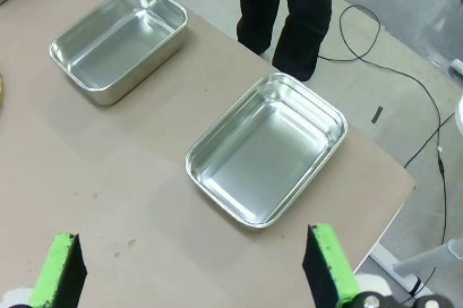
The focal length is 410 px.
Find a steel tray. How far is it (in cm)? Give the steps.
Position in the image: (274, 140)
Opposite edges: (218, 205), (309, 91)
Apparent size = √((309 - 218)² + (205 - 91)²) = 146 px
Physical size ≈ 18.3 cm
Distance = focal length × physical size / apparent size = 410 × 18.3 / 146 = 51.4 cm
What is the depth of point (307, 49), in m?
1.333
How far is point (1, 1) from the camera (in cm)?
69.3
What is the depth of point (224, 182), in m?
0.510
